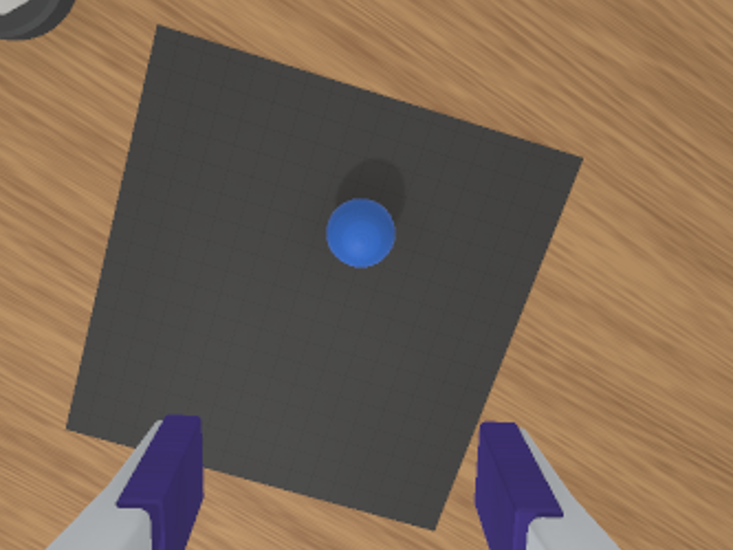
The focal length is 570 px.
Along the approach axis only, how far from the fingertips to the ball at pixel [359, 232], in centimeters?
21.6 cm
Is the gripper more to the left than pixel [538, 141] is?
Yes
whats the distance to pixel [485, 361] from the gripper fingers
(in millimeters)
297 mm
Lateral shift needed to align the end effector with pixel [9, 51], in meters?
0.209 m to the left
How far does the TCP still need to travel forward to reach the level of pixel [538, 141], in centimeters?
25.9 cm
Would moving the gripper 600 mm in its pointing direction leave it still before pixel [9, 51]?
No
